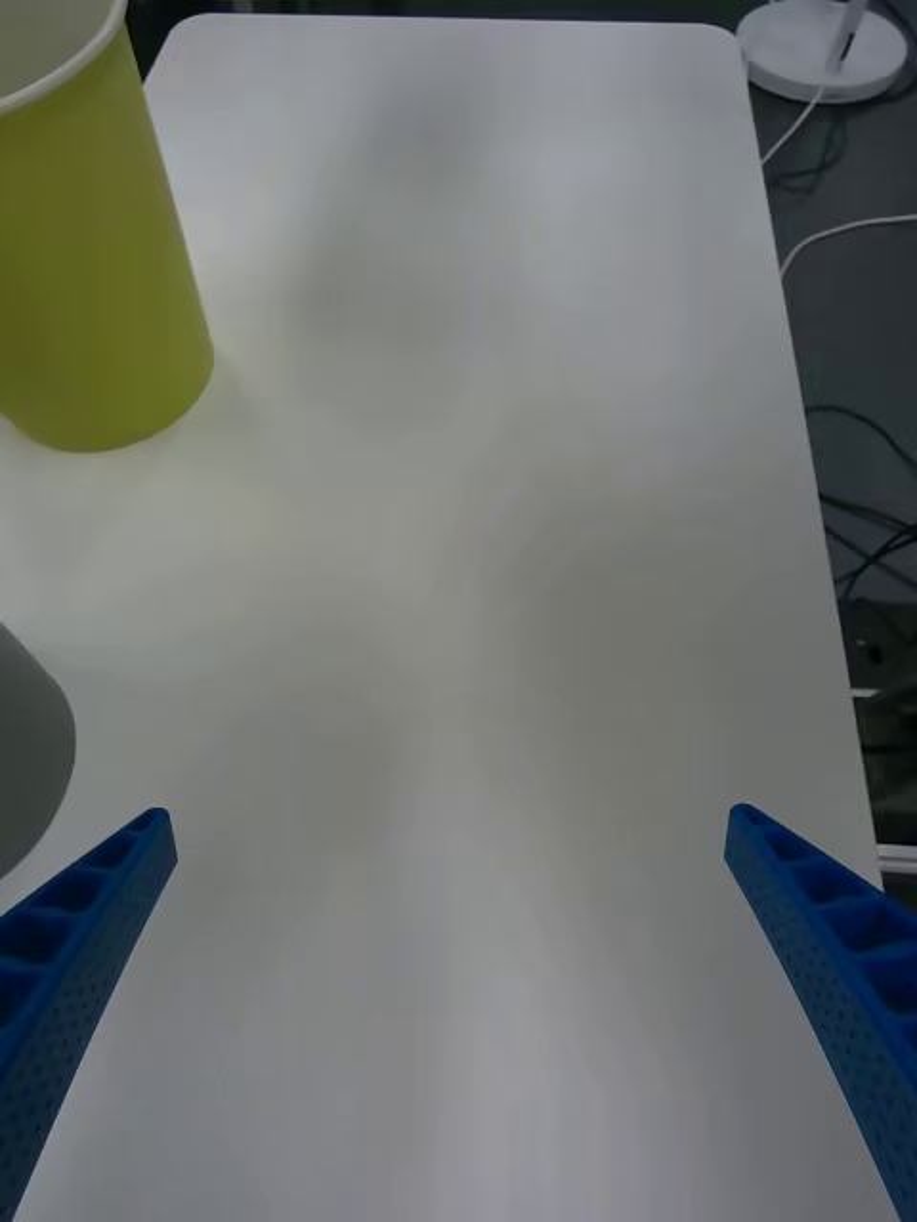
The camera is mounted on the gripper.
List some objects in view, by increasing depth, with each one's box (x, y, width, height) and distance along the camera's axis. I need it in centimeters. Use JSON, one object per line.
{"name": "yellow-green cup", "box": [0, 0, 214, 451], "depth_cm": 45.7}
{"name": "black cable", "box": [820, 493, 89, 38], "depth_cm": 140.4}
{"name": "black cable", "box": [806, 405, 111, 72], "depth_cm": 150.0}
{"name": "black cable", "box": [766, 107, 82, 90], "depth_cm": 190.2}
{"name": "white lamp base", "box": [737, 0, 170, 103], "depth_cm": 209.8}

